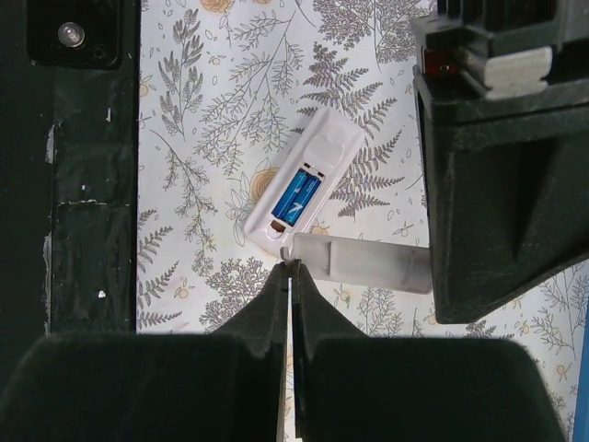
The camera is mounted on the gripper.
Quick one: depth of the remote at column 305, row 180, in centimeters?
30

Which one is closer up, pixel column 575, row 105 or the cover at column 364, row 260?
pixel column 575, row 105

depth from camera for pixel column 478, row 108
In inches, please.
3

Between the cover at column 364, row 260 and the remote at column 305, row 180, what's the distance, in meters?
0.17

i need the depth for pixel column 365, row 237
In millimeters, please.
326

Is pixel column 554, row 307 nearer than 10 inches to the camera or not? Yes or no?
No.

